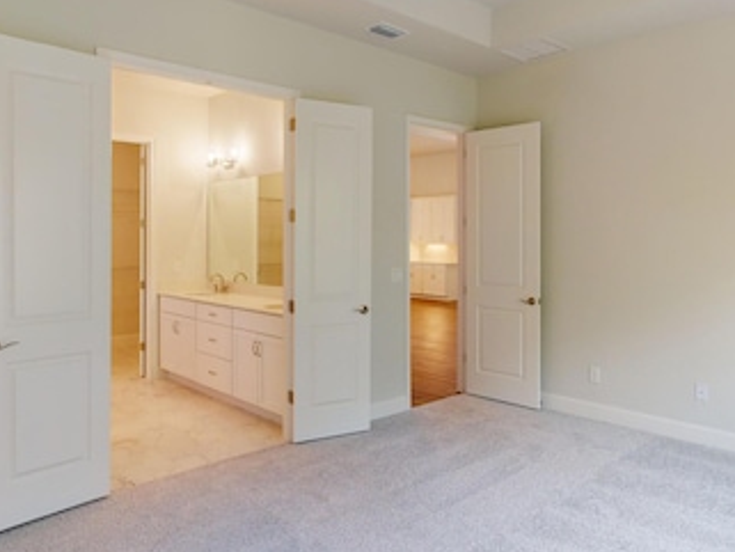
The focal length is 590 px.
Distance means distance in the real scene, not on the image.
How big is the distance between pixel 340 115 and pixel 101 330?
7.05 feet

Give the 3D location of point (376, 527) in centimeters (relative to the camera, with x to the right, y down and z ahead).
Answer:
(5, 124, 299)

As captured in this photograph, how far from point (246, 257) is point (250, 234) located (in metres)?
0.24

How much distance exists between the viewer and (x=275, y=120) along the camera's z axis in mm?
5538

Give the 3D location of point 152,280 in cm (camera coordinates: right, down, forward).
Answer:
(-216, 3, 605)

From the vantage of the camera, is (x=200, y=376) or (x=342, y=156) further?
(x=200, y=376)

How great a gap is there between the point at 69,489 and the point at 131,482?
1.38ft

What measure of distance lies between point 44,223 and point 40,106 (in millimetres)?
587

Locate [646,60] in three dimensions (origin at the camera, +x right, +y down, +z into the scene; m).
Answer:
(2.09, -1.61, 4.21)

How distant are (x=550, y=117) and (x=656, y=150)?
37.5 inches

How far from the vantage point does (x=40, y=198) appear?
302cm

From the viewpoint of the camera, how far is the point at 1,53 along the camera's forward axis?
112 inches

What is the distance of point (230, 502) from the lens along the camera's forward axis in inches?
130

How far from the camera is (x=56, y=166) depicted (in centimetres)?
306

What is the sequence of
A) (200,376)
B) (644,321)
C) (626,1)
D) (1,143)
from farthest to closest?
(200,376)
(644,321)
(626,1)
(1,143)

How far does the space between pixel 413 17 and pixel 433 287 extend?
8.51 metres

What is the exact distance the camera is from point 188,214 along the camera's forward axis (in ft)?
20.3

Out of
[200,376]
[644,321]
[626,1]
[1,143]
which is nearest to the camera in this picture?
[1,143]

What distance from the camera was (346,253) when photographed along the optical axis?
172 inches

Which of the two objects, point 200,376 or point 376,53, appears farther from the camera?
point 200,376

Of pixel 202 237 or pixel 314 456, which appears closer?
pixel 314 456

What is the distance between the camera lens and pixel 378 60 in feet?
15.2

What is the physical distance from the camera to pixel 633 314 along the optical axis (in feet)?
14.5
